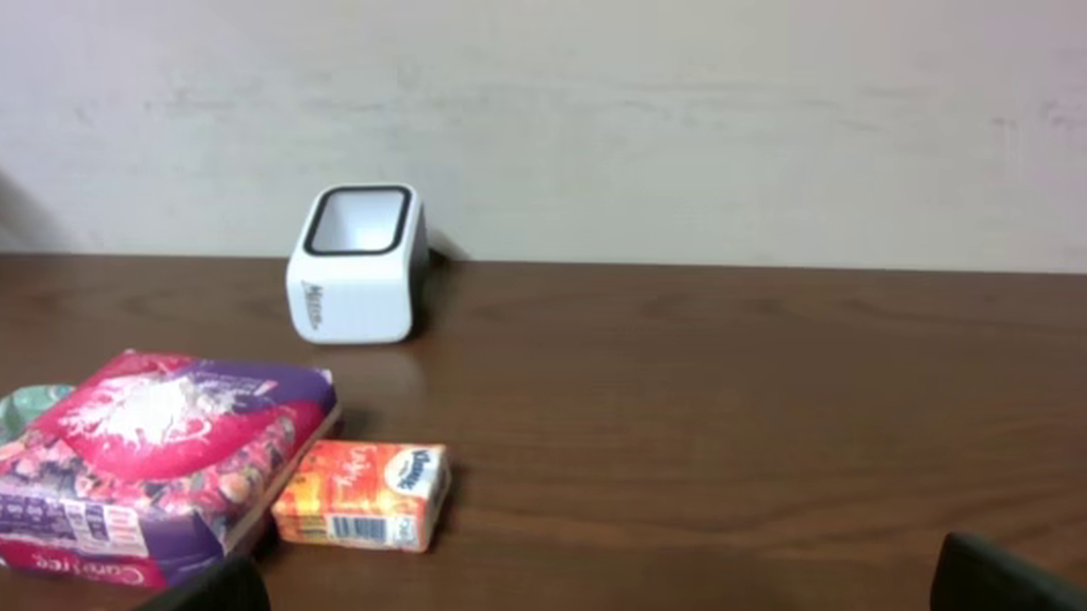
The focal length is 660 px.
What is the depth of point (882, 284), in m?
0.557
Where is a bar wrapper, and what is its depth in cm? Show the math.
Pixel: (363, 491)
Edges: (284, 492), (443, 499)
Size in the image = sqrt((443 - 284)^2 + (499 - 492)^2) = 159 px
True size: about 7.4 cm
Distance from the camera = focal length * true size / size in the image = 660 * 7.4 / 159 = 30.7 cm
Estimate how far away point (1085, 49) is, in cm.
48.1
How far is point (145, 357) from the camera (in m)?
0.354
